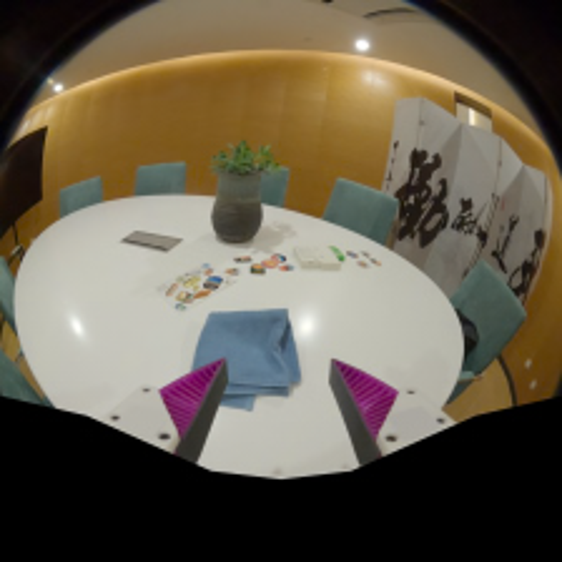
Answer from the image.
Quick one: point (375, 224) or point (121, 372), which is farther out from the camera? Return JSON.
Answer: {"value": "point (375, 224)"}
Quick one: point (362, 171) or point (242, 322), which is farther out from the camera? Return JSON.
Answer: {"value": "point (362, 171)"}
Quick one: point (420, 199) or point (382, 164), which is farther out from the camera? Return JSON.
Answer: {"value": "point (382, 164)"}
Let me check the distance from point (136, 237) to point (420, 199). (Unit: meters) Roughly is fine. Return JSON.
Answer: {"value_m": 1.8}
